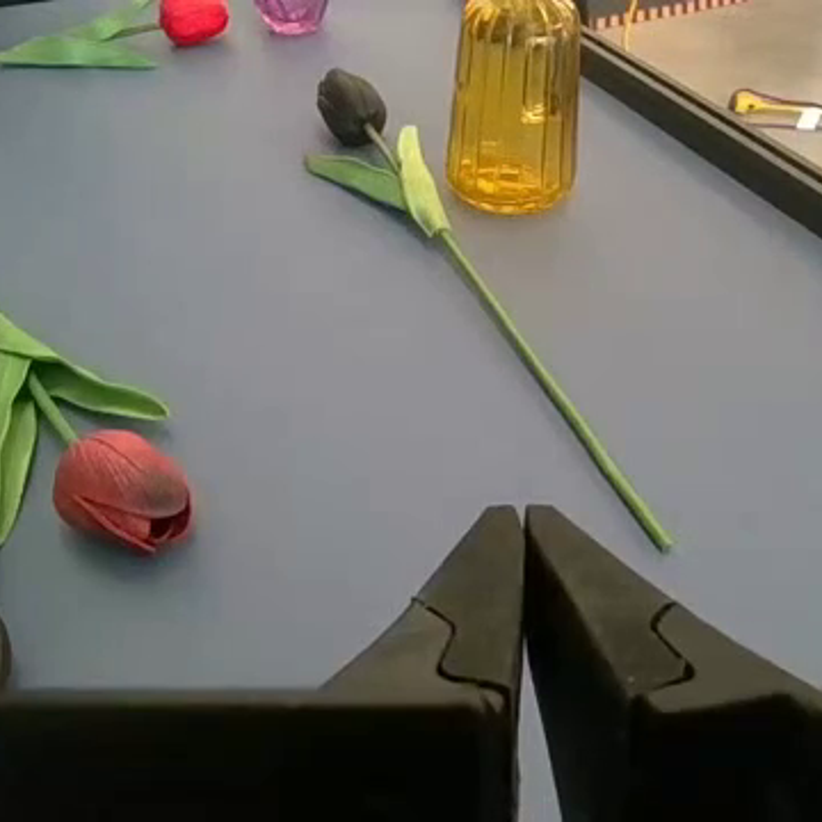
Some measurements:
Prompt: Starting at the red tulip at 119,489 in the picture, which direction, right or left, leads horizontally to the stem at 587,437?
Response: right

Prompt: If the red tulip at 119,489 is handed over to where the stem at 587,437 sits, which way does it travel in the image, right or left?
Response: right

